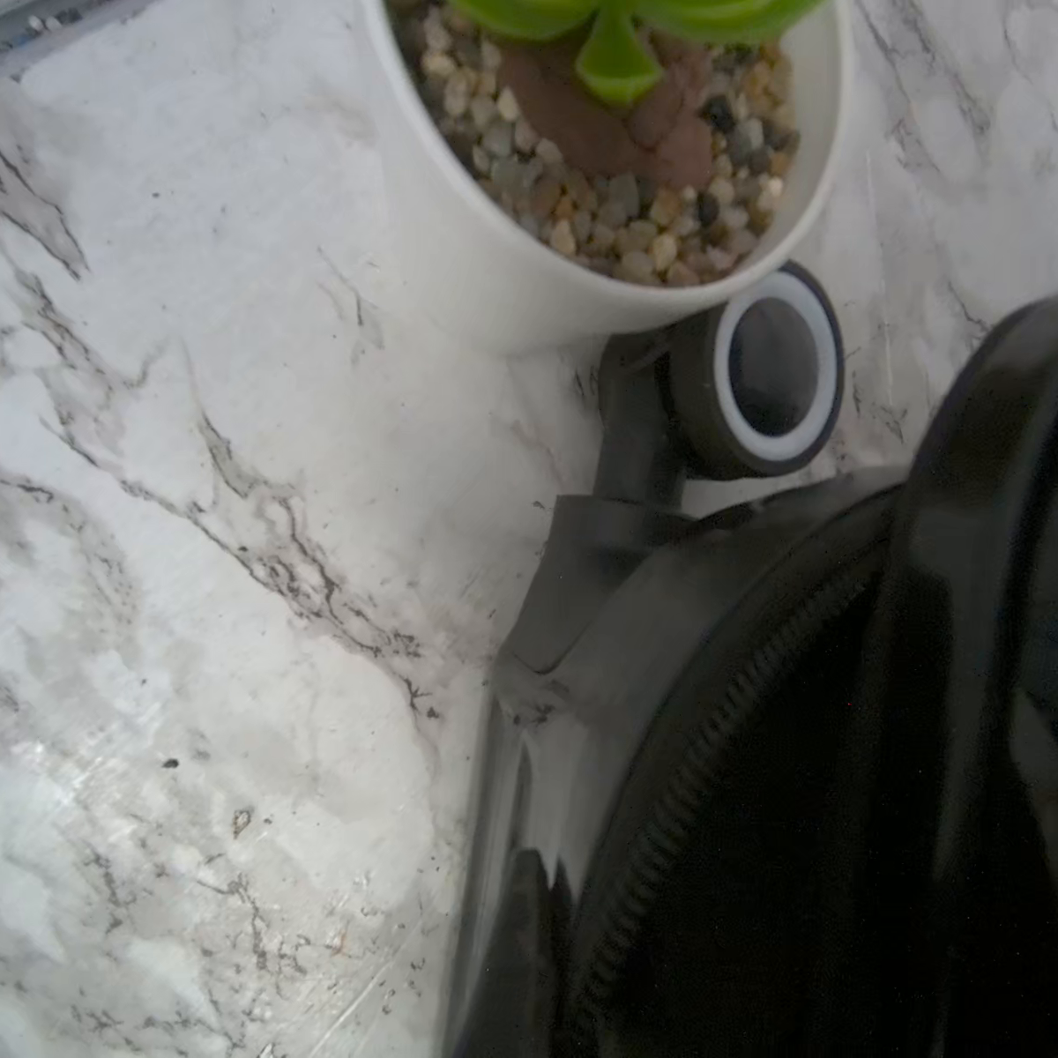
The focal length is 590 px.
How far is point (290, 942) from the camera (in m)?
0.166
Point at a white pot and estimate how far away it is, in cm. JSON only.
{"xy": [544, 284], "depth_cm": 9.8}
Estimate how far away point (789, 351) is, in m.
0.147
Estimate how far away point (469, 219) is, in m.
0.092
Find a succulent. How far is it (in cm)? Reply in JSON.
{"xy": [621, 68], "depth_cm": 9.3}
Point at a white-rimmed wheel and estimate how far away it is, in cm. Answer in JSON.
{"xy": [756, 376], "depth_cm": 14.7}
